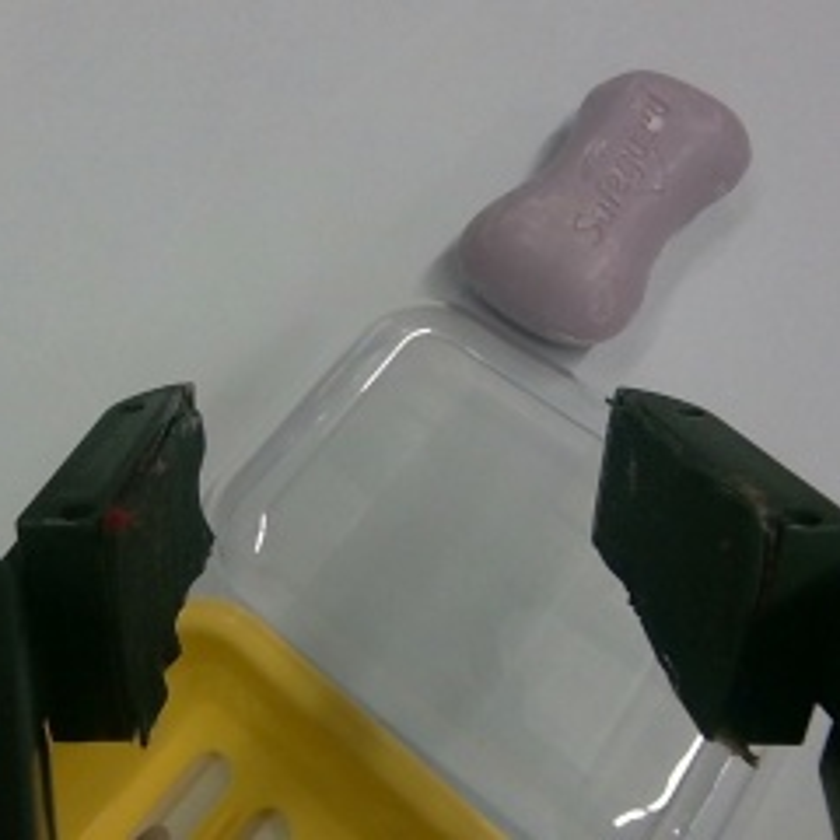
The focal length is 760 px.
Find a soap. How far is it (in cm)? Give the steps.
Position in the image: (610, 201)
Edge pixels: (544, 158), (659, 249)
Size in the image = √((659 - 544)² + (249 - 158)²) = 147 px
Physical size ≈ 4.0 cm
Depth = focal length · physical size / size in the image = 760 · 4.0 / 147 = 20.7 cm
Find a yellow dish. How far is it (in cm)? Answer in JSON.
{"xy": [292, 764], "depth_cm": 16.5}
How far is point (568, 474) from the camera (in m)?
0.201
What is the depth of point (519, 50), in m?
0.266
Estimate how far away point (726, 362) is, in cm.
21.2
